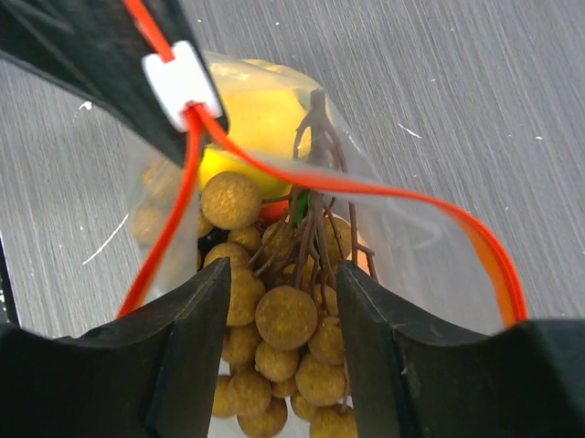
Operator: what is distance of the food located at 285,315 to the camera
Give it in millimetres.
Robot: around 158 mm
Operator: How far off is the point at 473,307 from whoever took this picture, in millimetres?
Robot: around 314 mm
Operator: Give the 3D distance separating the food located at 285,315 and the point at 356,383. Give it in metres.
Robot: around 0.054 m
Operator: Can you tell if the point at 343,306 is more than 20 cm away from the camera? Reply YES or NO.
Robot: NO
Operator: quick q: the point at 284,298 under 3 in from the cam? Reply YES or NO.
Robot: NO
